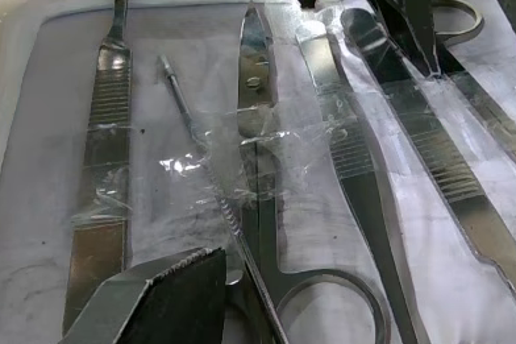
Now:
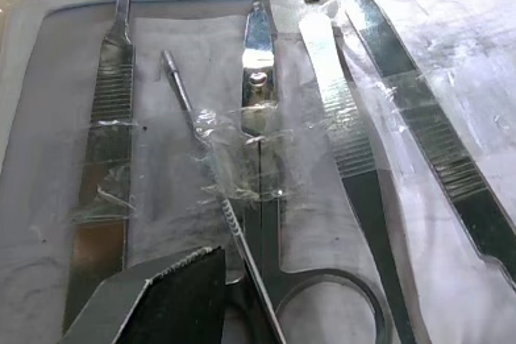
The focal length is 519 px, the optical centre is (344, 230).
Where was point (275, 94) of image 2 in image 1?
[271, 96]
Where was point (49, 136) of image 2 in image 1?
[47, 140]
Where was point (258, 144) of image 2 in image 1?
[255, 145]
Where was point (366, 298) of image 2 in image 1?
[364, 297]
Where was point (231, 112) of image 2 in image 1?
[227, 114]
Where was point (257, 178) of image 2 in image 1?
[255, 178]
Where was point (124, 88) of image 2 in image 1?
[121, 92]
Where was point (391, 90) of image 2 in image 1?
[387, 96]
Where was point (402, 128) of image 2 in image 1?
[398, 132]
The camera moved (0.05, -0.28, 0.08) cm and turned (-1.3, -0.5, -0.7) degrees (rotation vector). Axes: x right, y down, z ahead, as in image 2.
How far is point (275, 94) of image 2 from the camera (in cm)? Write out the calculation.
Same point in image 1: (271, 96)
Lens distortion: small
Without the rotation = (271, 96) rotated by (1.3, 0.5, 0.7) degrees = (277, 83)
Disparity in y = 83 - 94 = -11 px
Pixels from centre = 83 - 230 = -147 px
Depth = (focal length * move down - pixels from centre * move ahead) / disparity = (519 * (-0.28) - (-147) * 0.08) / (-11) = (-145.32 - (-11.76)) / (-11) = -133.56 / (-11) = 12.1 cm
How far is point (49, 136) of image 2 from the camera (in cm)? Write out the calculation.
Same point in image 1: (47, 140)
Lens distortion: small
Without the rotation = (47, 140) rotated by (1.3, 0.5, 0.7) degrees = (53, 125)
Disparity in y = 125 - 136 = -11 px
Pixels from centre = 125 - 230 = -105 px
Depth = (focal length * move down - pixels from centre * move ahead) / disparity = (519 * (-0.28) - (-105) * 0.08) / (-11) = (-145.32 - (-8.4)) / (-11) = -136.92 / (-11) = 12.4 cm
